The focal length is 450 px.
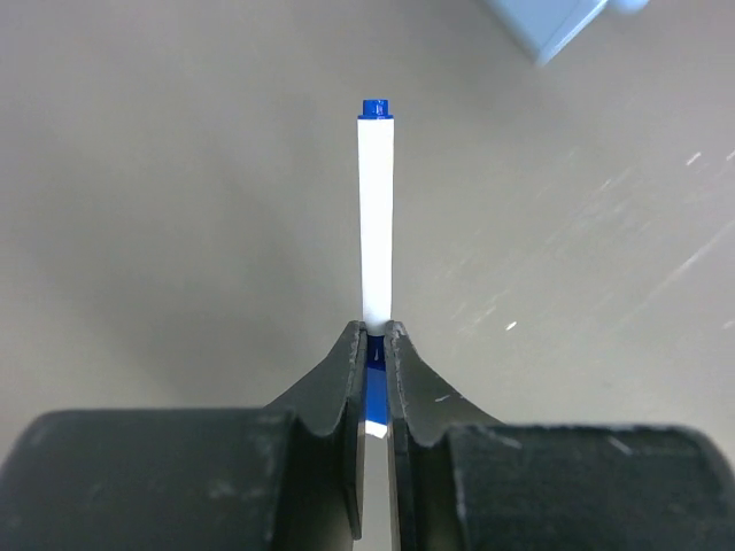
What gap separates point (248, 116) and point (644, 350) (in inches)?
9.97

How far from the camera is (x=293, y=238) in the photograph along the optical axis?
0.245 m

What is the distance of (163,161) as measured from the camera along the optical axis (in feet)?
0.795

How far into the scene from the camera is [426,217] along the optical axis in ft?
0.797

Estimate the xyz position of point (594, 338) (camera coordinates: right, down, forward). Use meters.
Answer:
(0.123, 0.034, 0.249)

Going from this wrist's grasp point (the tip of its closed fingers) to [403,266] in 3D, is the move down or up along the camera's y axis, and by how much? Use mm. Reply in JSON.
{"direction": "up", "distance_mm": 24}

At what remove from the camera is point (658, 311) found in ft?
0.809

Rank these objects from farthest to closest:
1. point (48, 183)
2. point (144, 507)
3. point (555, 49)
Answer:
1. point (48, 183)
2. point (555, 49)
3. point (144, 507)

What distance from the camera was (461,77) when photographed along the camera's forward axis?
23.5cm

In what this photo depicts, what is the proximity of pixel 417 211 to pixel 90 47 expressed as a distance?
19.6cm

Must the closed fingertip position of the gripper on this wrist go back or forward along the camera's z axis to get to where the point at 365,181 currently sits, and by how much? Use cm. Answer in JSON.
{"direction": "back", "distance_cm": 2.7}

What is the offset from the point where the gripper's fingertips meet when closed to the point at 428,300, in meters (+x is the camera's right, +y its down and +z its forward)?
(0.030, -0.006, 0.099)

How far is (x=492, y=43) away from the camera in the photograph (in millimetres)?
233

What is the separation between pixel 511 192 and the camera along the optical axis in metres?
0.241

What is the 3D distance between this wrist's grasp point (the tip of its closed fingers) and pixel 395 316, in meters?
0.100

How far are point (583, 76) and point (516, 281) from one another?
114 mm

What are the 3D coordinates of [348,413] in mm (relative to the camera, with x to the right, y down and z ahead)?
(-4, 24, 78)

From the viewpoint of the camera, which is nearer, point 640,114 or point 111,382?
point 640,114

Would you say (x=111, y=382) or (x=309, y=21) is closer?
(x=309, y=21)

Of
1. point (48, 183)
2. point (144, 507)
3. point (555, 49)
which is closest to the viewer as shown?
point (144, 507)

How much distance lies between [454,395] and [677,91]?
0.786ft

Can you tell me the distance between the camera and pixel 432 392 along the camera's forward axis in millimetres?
88

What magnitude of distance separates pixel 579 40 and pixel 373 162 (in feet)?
0.594

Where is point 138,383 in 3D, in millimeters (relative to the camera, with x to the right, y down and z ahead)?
(-135, 62, 256)

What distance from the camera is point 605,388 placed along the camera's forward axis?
252mm

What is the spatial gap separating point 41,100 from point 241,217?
12.5 cm
